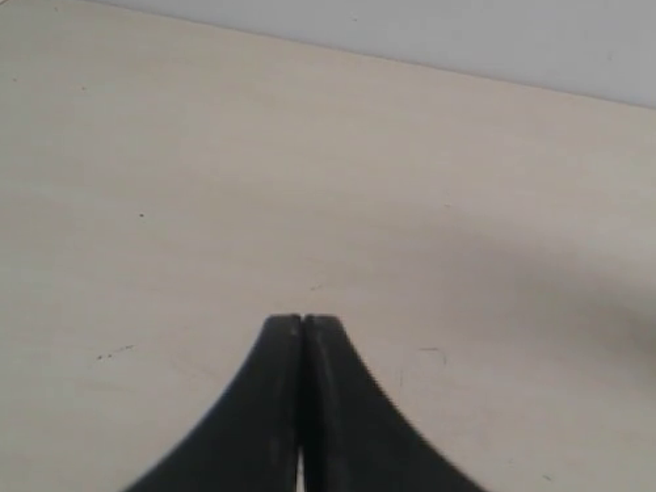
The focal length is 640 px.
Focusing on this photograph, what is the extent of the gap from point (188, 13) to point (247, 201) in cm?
31.8

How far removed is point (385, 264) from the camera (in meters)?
0.42

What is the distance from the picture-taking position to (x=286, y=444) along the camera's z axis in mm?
79

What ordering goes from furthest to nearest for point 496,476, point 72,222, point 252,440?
1. point 72,222
2. point 496,476
3. point 252,440

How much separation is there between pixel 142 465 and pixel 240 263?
0.451 feet

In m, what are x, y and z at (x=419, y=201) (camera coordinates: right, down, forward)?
(0.067, -0.033, 0.475)

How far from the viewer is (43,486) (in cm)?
27.8

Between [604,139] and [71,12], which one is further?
[71,12]

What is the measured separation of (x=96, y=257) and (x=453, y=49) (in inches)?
16.72

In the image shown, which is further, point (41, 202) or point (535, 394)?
point (41, 202)

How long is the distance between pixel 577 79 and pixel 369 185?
0.990 feet

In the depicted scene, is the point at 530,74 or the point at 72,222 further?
the point at 530,74

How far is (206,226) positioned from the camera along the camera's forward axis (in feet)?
1.37

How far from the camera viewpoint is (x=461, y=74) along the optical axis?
657mm

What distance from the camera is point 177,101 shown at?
21.00 inches

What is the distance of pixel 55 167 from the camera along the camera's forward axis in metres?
0.44

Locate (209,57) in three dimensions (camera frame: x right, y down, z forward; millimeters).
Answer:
(-114, -182, 606)

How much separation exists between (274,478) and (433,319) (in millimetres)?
324

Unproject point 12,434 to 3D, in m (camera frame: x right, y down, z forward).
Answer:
(-0.140, 0.083, 0.292)

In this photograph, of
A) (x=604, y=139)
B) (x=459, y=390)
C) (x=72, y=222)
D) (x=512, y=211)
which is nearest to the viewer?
(x=459, y=390)

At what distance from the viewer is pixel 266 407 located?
8.5 centimetres

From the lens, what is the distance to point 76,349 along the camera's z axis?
33.1cm

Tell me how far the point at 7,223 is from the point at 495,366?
0.30 meters
